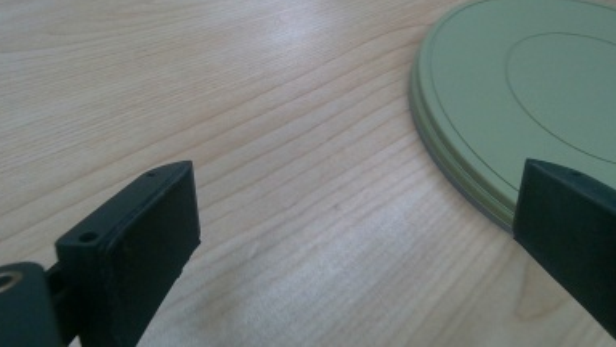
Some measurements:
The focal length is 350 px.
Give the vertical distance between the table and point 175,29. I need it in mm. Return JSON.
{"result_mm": 0}
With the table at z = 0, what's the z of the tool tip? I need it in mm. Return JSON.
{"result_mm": 22}
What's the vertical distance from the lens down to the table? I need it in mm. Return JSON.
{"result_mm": 118}
